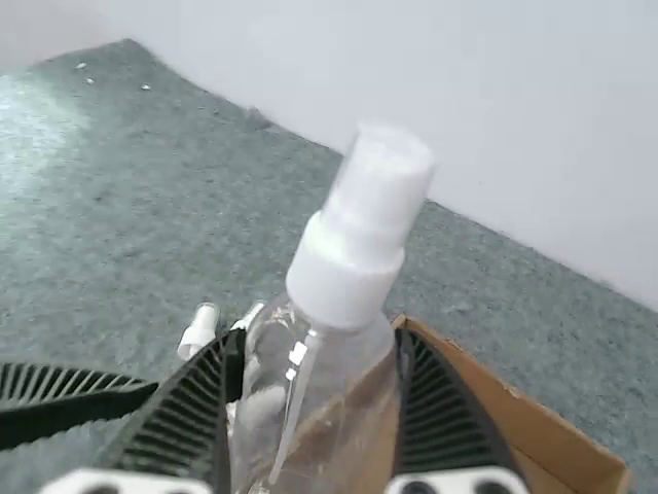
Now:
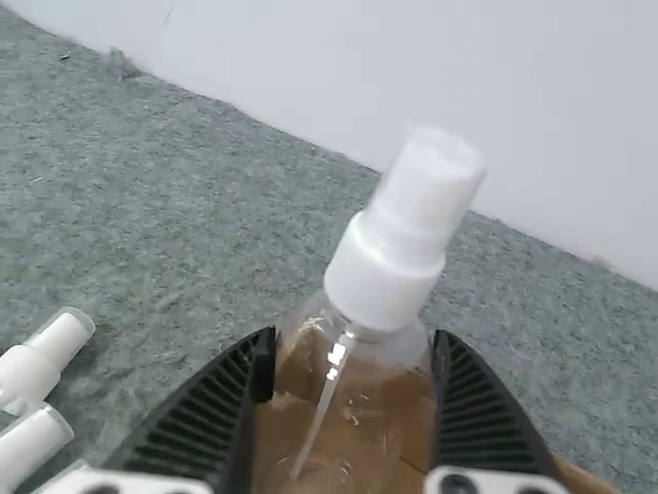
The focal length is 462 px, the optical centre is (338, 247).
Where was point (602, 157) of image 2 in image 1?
[606, 211]
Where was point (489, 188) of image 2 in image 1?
[524, 224]
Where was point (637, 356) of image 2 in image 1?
[618, 352]
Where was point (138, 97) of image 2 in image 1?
[270, 145]
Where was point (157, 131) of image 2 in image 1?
[286, 174]
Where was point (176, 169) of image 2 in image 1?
[303, 205]
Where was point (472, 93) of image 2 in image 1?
[513, 159]
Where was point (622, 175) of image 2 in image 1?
[620, 224]
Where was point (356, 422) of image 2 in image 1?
moved
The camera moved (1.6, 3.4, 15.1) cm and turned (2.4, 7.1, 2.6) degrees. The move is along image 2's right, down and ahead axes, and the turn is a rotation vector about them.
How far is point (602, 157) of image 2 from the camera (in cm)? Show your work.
Same point in image 1: (606, 211)
Lens distortion: small
Corrected for the turn = (606, 211) rotated by (-2.4, -7.1, -2.6) degrees = (532, 222)
Shift in x = 532 − 602 = -70 px
Pixels from centre = 532 − 338 = 194 px
Depth = (focal length × move right − pixels from centre × move ahead) ÷ shift = (462 × 1.6 − 194 × 15.1) ÷ (-70) = (739.2 − 2929.4) ÷ (-70) = -2190.2 ÷ (-70) = 31.3 cm
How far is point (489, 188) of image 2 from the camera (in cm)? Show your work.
Same point in image 1: (524, 224)
Lens distortion: small
Corrected for the turn = (524, 224) rotated by (-2.4, -7.1, -2.6) degrees = (459, 237)
Shift in y = 237 − 188 = 49 px
Pixels from centre = 237 − 247 = -10 px
Depth = (focal length × move down − pixels from centre × move ahead) ÷ shift = (462 × 3.4 − (-10) × 15.1) ÷ 49 = (1570.8 − (-151)) ÷ 49 = 1721.8 ÷ 49 = 35.1 cm
